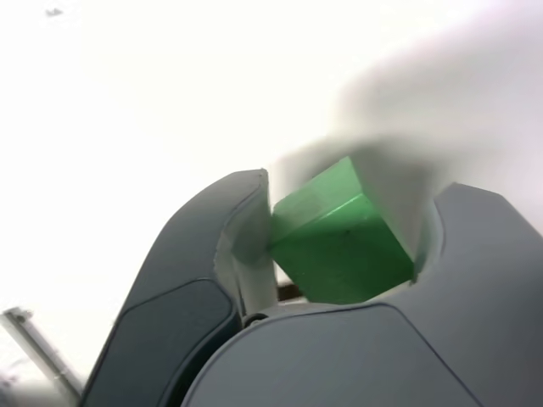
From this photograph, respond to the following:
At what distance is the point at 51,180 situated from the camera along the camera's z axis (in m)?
0.24

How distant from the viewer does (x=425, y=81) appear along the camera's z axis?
7.03 inches

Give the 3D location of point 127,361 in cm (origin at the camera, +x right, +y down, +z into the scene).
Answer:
(-2.6, 2.9, 6.1)

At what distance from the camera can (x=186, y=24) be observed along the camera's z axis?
18.3cm

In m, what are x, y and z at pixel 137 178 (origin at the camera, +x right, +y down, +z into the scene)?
(-0.090, -0.017, 0.226)

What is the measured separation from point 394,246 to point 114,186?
195mm

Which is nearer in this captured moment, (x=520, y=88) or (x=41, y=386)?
(x=520, y=88)

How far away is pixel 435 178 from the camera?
0.652ft

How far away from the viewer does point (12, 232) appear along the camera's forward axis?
0.853 feet

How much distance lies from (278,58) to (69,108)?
0.454 feet

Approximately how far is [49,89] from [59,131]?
1.06 inches

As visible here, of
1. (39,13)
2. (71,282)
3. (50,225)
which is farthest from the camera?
(71,282)

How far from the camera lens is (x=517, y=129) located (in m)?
0.18

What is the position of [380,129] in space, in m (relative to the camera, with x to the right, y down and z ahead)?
(0.065, -0.043, 0.192)

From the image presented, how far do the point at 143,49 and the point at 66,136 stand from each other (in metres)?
0.08

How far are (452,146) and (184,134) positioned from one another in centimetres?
16.1

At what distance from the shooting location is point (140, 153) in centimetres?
21.8

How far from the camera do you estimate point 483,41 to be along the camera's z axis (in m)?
0.17

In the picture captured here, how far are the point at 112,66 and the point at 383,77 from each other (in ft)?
0.52

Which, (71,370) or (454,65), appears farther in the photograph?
(71,370)

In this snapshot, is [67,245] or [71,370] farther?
[71,370]

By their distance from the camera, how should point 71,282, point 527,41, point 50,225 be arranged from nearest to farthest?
1. point 527,41
2. point 50,225
3. point 71,282

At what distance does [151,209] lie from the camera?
0.23 metres
